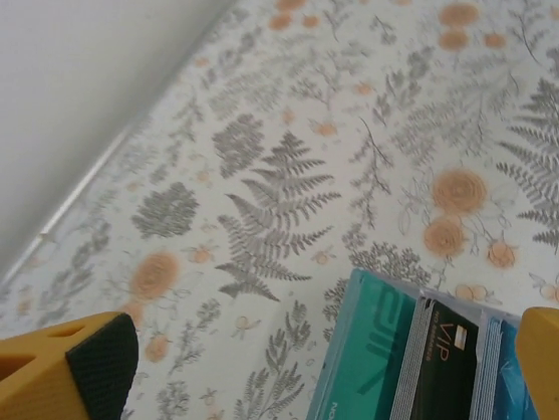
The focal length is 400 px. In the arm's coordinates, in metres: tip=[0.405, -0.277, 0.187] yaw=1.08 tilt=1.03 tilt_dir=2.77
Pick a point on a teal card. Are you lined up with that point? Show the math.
Teal card: pixel (376, 359)
Spot straight below the gripper: (377, 387)
Error right in the image ≈ 0.001 m
Error up in the image ≈ 0.013 m
Image right, in the arm's axes = (cos(yaw), sin(yaw)) = (cos(1.08), sin(1.08)) = (0.471, 0.882)
Image up, in the arm's axes = (-sin(yaw), cos(yaw)) = (-0.882, 0.471)
Move = error right × image right + error up × image up = 0.001 × (0.471, 0.882) + 0.013 × (-0.882, 0.471) = (-0.011, 0.007) m
Target = tip + move = (0.405, -0.277) + (-0.011, 0.007) = (0.394, -0.270) m
Length of the move = √((-0.011)² + 0.007²) = 0.013 m
Lined up (within 0.02 m)? 0.013 < 0.02, so yes
